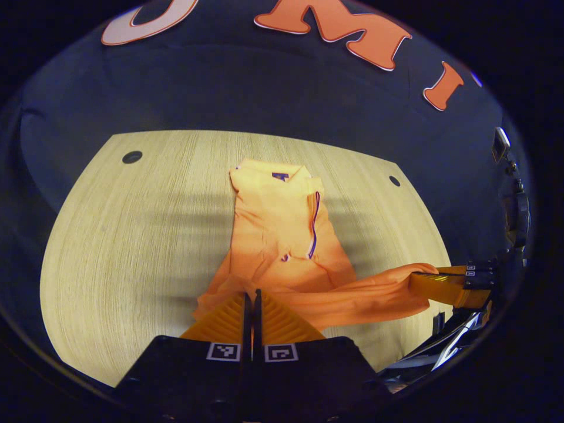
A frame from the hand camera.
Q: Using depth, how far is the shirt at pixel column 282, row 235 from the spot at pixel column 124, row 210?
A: 319 mm
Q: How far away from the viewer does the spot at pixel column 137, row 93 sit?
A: 277 mm
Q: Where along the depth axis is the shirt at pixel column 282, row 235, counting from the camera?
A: 339 mm
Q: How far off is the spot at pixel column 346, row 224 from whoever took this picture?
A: 393 mm
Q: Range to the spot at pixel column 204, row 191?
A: 360 mm
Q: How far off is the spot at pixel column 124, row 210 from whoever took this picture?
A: 276 mm
